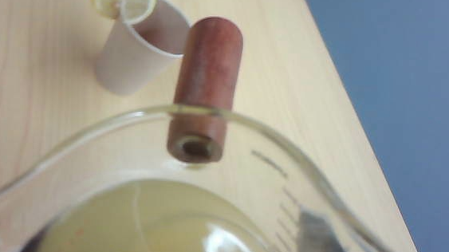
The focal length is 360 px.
(1) Verify: width of the beige paper cup at pixel [132, 51] > 100 millimeters?
Solution: no
(2) I'm curious how long the beige paper cup at pixel [132, 51] is. Measure in millimeters.
Solution: approx. 108 millimeters
(3) Estimate depth: the beige paper cup at pixel [132, 51]. Measure in millimeters.
Solution: approx. 323 millimeters
